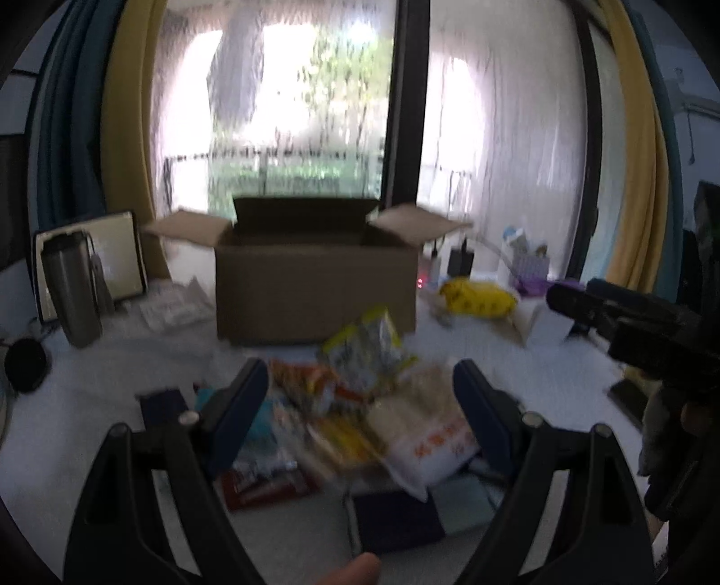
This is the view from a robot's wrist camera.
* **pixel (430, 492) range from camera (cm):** 17
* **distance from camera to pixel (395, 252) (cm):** 36
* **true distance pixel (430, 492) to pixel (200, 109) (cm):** 75
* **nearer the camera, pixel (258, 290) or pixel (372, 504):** pixel (372, 504)
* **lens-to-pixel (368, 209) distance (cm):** 51
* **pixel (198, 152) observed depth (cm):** 49
